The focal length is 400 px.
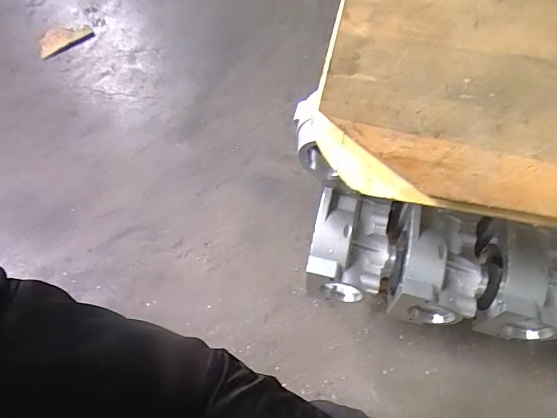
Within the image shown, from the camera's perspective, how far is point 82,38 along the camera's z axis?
1.577 m

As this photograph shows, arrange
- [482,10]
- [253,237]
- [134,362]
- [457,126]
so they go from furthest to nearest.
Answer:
[253,237] → [482,10] → [457,126] → [134,362]

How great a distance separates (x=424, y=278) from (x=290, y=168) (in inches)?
21.87

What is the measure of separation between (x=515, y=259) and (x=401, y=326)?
334 mm

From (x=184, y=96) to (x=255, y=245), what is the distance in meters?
0.591

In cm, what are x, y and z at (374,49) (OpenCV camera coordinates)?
(15.7, -26.2, 65.4)

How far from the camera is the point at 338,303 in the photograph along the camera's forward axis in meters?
0.942

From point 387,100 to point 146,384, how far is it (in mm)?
497

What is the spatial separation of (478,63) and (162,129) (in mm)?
919

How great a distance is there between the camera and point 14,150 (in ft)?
4.083

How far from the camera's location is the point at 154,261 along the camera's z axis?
1.031m

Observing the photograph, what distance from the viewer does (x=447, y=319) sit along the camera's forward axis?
27.98 inches

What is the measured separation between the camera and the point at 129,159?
3.949 feet

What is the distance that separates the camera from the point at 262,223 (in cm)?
106.6

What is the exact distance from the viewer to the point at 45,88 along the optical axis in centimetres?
143.8

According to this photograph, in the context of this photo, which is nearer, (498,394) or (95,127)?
(498,394)

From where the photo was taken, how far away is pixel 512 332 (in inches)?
27.73

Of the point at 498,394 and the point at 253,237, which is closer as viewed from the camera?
the point at 498,394

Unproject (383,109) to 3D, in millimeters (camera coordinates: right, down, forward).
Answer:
(155, -147, 589)

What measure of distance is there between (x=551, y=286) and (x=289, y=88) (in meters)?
0.824

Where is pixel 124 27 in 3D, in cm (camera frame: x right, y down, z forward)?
(-63.8, -74.8, 165.2)

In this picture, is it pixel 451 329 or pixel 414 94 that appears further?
pixel 451 329

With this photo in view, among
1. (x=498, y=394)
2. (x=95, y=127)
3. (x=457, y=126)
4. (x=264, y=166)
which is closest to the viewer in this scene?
(x=457, y=126)
